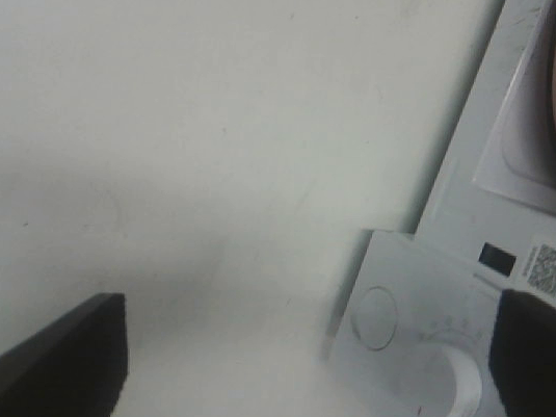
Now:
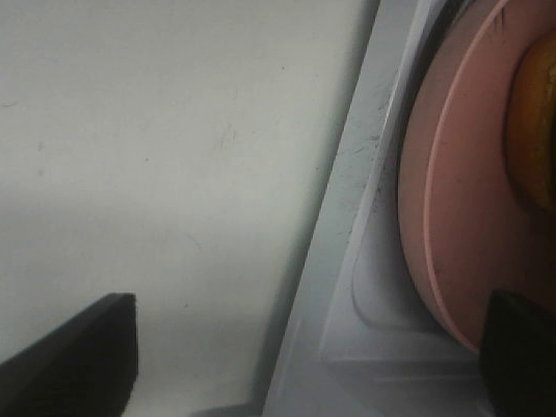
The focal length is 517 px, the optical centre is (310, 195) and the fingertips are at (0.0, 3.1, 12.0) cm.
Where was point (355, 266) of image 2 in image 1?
[507, 119]
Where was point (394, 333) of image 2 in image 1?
[532, 182]
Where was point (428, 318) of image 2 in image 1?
out of view
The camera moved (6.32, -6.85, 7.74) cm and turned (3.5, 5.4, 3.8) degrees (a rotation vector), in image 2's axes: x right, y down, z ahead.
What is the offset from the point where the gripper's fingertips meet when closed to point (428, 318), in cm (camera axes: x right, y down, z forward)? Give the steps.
Match in image 1: out of view, so can't triangulate
Depth by eye ≈ 27.5 cm
Right of the camera = (x − centre x) × depth / focal length = (428 − 310) × 27.5 / 517 = 6.3 cm
Down from the camera = (y − centre y) × depth / focal length = (318 − 195) × 27.5 / 517 = 6.5 cm
From the fingertips = (right, down, depth) − fingertips = (6.3, 6.5, 27.5) − (0.0, 3.1, 12.0) = (6.3, 3.4, 15.5) cm
Would the fingertips close on that exact spot? no
